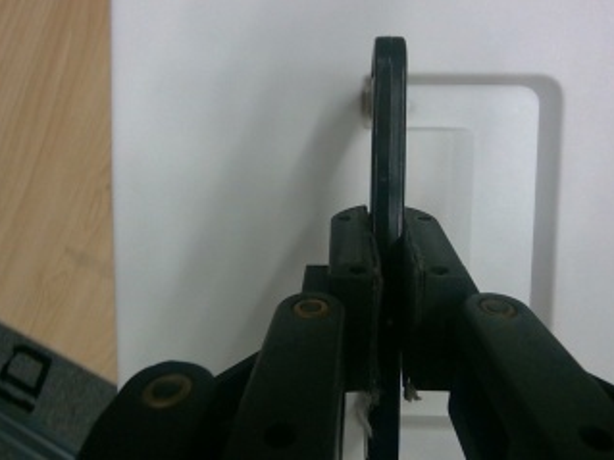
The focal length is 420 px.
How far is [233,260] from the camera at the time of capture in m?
0.19

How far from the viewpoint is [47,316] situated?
1.208 ft

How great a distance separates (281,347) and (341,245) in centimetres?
3.2

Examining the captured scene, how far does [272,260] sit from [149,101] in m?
0.09

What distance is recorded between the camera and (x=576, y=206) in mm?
175

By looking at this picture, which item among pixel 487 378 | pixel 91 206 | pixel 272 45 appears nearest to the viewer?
pixel 487 378

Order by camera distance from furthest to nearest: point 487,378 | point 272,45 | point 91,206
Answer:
point 91,206 > point 272,45 > point 487,378

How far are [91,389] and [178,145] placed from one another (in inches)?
45.42

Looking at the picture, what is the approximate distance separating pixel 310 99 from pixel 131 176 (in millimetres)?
85

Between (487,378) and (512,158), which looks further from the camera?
(512,158)

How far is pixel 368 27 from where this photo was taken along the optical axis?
0.17m

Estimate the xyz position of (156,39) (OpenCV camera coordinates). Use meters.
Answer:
(-0.063, -0.081, 0.181)

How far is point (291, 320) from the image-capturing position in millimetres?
72

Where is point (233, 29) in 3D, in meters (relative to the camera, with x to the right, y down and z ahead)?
(-0.030, -0.084, 0.177)

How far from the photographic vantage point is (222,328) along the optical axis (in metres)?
0.19

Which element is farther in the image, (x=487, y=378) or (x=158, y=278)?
(x=158, y=278)

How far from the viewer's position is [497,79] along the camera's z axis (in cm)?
17.4

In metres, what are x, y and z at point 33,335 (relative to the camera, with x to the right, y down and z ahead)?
(-0.230, 0.090, 0.371)

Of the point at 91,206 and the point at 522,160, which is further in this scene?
the point at 91,206

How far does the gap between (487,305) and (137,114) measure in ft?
0.55

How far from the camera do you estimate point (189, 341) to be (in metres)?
0.19

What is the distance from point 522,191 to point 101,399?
1.22m

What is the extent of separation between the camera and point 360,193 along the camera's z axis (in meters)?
0.18
